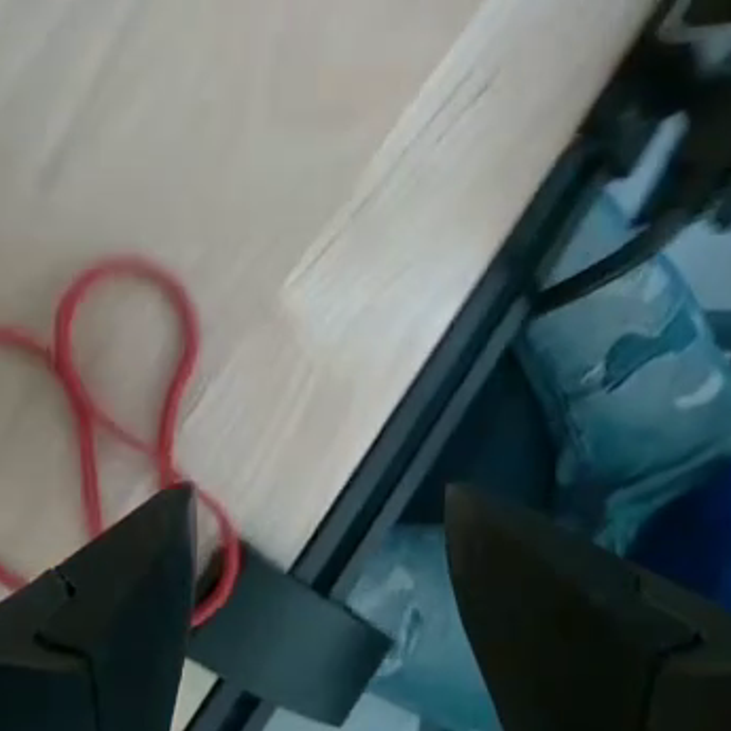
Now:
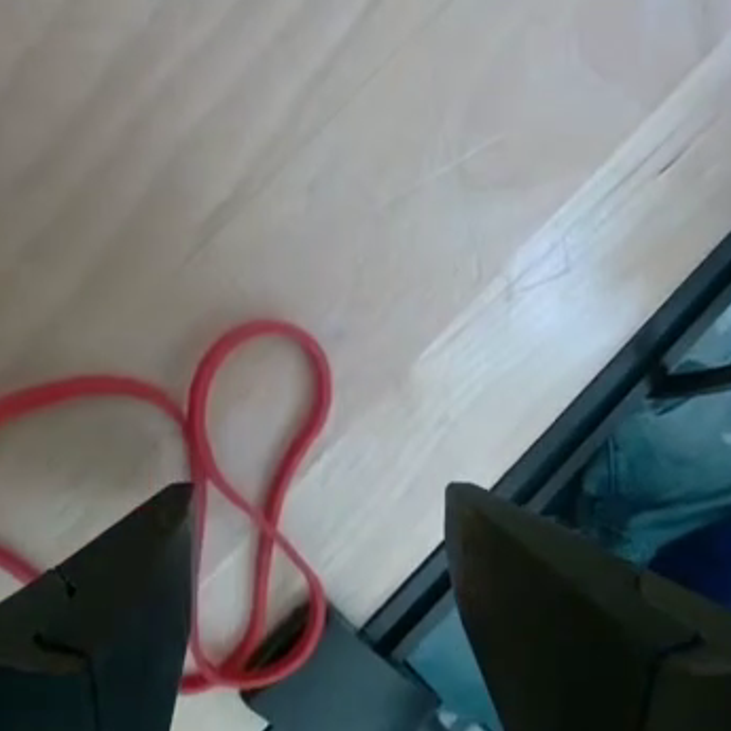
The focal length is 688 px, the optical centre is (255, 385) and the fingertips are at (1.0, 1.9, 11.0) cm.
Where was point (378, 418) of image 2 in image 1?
[256, 346]
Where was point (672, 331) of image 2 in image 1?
[536, 246]
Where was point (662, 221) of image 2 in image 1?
[492, 141]
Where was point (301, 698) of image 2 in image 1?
[239, 643]
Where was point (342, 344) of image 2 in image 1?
[202, 277]
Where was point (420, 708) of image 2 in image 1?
[368, 649]
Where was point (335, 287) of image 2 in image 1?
[183, 223]
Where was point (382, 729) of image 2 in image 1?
[328, 669]
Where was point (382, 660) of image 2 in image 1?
[319, 599]
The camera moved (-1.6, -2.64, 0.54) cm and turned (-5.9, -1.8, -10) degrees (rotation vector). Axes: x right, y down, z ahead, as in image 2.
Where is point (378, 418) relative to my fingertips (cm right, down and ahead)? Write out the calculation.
In image 1: (256, 346)
Lens distortion: small
Corrected for the turn = (256, 346) rotated by (5.9, 1.8, 10) degrees = (291, 277)
Disparity in y = 277 - 418 = -141 px
Pixels from centre = 277 - 385 = -108 px
Depth = (focal length · move down - pixels from centre · move ahead) / disparity = (688 · (-2.64) - (-108) · 0.54) / (-141) = (-1816.32 - (-58.32)) / (-141) = -1758 / (-141) = 12.5 cm
Right of the camera = (x - centre x) · depth / focal length = (378 - 255) · 12.5 / 688 = 2.2 cm
Down from the camera = (y - centre y) · depth / focal length = (418 - 385) · 12.5 / 688 = 0.6 cm
From the fingertips = (right, down, depth) - fingertips = (2.2, 0.6, 12.5) - (1.0, 1.9, 11.0) = (1.2, -1.3, 1.5) cm
Between the fingers? no
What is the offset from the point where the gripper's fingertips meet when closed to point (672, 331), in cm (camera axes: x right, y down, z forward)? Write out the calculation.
In image 1: (536, 246)
Lens distortion: small
Corrected for the turn = (536, 246) rotated by (5.9, 1.8, 10) degrees = (595, 224)
Disparity in y = 224 - 331 = -107 px
Pixels from centre = 224 - 385 = -161 px
Depth = (focal length · move down - pixels from centre · move ahead) / disparity = (688 · (-2.64) - (-161) · 0.54) / (-107) = (-1816.32 - (-86.94)) / (-107) = -1729.38 / (-107) = 16.2 cm
Right of the camera = (x - centre x) · depth / focal length = (672 - 255) · 16.2 / 688 = 9.8 cm
Down from the camera = (y - centre y) · depth / focal length = (331 - 385) · 16.2 / 688 = -1.3 cm
From the fingertips = (right, down, depth) - fingertips = (9.8, -1.3, 16.2) - (1.0, 1.9, 11.0) = (8.8, -3.2, 5.2) cm
Between the fingers? no
